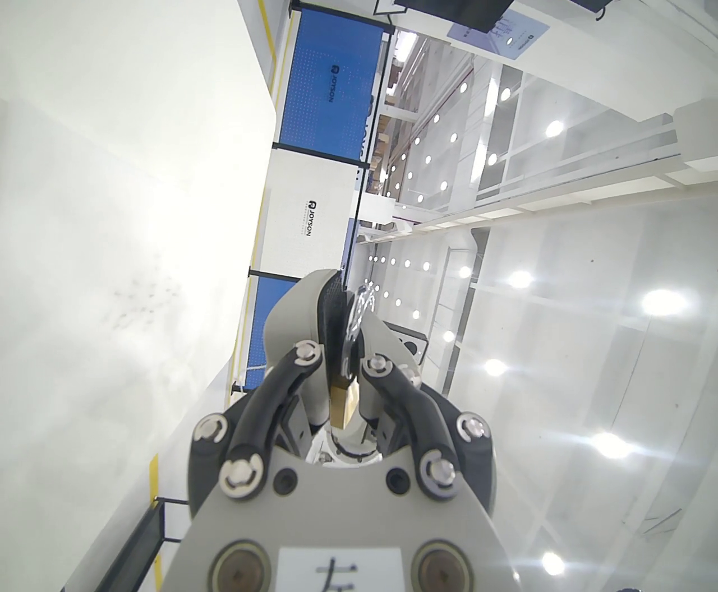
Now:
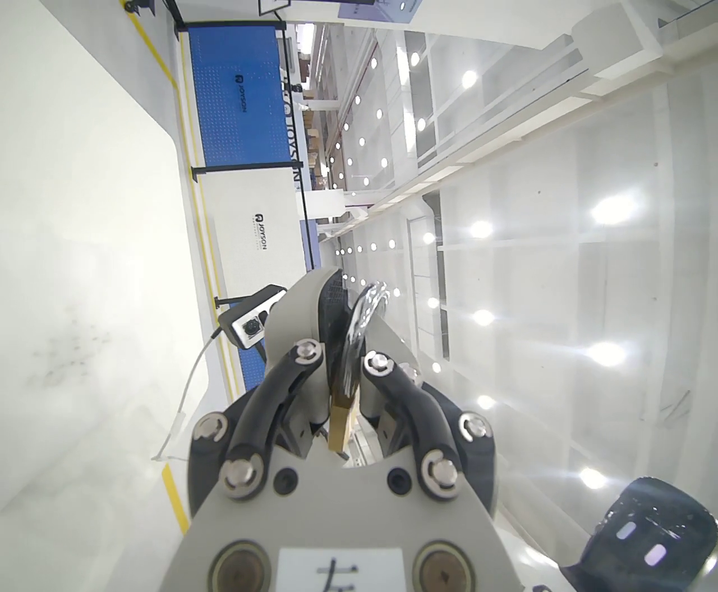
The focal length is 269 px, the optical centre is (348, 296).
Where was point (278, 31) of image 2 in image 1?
[385, 34]
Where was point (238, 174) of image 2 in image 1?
[305, 157]
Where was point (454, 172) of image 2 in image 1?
[511, 215]
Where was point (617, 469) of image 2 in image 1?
[581, 562]
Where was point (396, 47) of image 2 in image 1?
[490, 79]
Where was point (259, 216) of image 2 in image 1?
[312, 203]
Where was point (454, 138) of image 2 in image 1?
[521, 182]
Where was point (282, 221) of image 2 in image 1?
[331, 214]
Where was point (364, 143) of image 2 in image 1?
[429, 162]
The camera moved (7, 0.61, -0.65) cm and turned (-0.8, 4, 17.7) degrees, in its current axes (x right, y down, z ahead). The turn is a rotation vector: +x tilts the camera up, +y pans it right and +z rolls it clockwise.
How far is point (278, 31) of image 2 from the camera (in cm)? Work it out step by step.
Same point in image 1: (385, 34)
Lens distortion: too large to triangulate
Depth by eye ≈ 262.1 cm
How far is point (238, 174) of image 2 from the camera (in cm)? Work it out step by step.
Same point in image 1: (305, 157)
Lens distortion: small
Without the rotation = (305, 157) rotated by (0.8, -4, -17.7) degrees = (243, 173)
Parallax in x = 243 - 238 = 5 px, too small to triangulate
Depth by eye ≈ 289.0 cm
